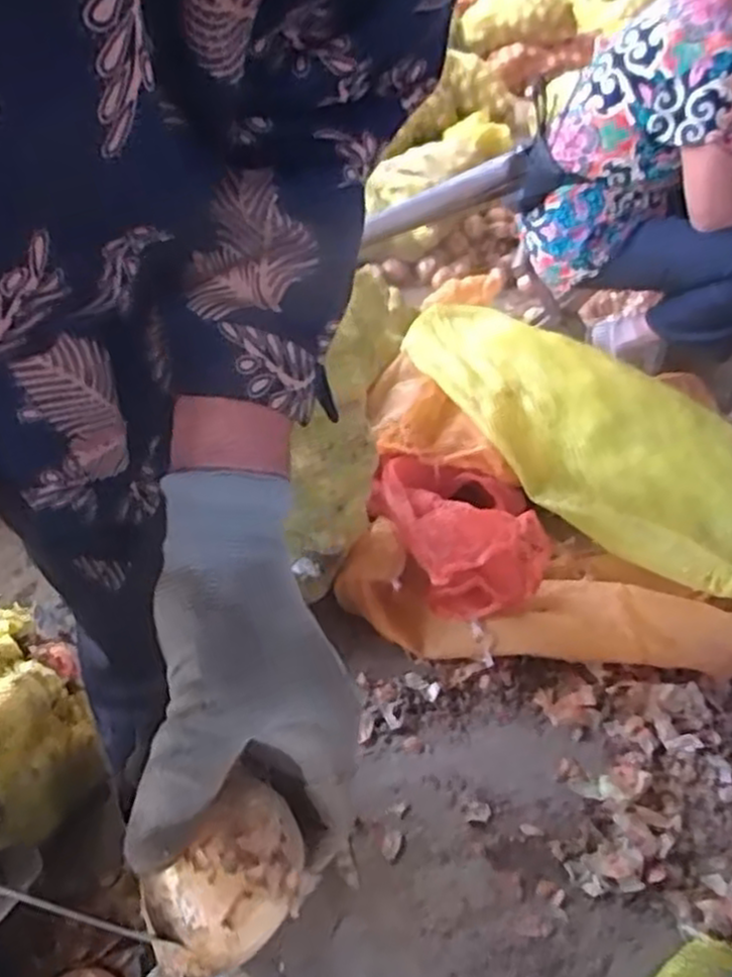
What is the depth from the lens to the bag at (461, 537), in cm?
121.8
